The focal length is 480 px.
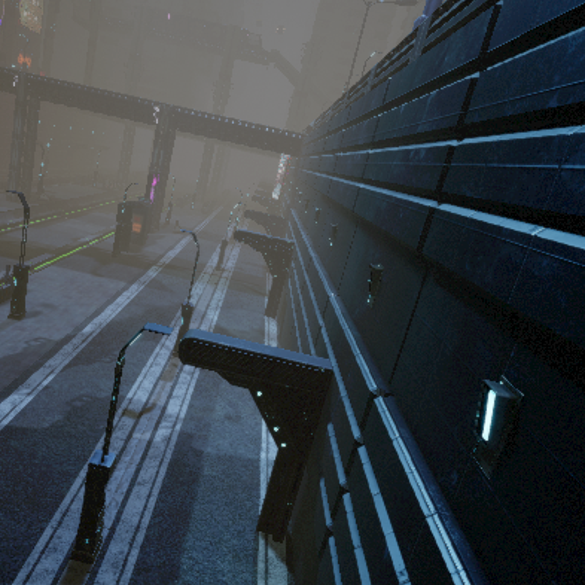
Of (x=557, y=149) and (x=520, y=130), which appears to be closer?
(x=557, y=149)

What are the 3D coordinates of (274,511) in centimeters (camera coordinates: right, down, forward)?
(-54, 560, 1241)

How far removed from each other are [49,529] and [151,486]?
289cm

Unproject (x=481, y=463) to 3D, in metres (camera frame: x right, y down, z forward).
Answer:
(1.85, 1.70, 5.10)

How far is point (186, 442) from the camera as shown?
15.2 metres

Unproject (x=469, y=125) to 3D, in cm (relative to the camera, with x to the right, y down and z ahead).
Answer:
(237, -230, 684)

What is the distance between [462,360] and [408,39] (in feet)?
36.2

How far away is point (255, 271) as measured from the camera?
40.7 m

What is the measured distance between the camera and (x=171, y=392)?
18011 mm

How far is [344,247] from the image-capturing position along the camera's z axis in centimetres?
1446

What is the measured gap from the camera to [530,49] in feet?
18.9

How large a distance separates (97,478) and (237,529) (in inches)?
175

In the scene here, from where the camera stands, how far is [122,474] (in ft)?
42.6

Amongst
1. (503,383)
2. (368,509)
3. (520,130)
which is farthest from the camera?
(368,509)

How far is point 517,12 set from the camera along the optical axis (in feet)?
20.1

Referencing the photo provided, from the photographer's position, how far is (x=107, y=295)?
85.4 feet

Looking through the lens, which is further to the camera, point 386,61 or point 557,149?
point 386,61

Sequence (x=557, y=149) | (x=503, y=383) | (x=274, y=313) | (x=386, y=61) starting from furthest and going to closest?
(x=274, y=313)
(x=386, y=61)
(x=503, y=383)
(x=557, y=149)

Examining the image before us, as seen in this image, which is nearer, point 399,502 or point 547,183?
point 547,183

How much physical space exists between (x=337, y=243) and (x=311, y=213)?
954 centimetres

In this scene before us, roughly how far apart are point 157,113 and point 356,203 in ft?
119

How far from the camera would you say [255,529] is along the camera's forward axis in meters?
12.6

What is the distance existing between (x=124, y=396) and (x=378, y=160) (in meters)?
11.8
